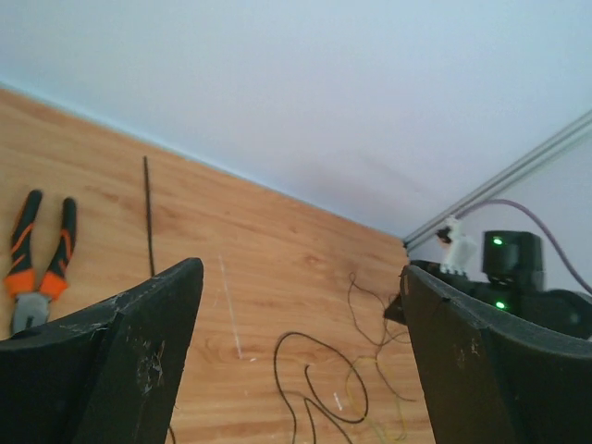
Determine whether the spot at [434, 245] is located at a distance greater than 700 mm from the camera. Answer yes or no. yes
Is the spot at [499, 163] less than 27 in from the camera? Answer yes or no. no
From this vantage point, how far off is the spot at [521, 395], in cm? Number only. 6.6
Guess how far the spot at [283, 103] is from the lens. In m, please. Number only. 0.622
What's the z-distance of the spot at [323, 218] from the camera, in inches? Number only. 32.2
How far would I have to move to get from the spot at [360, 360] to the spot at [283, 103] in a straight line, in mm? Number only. 467
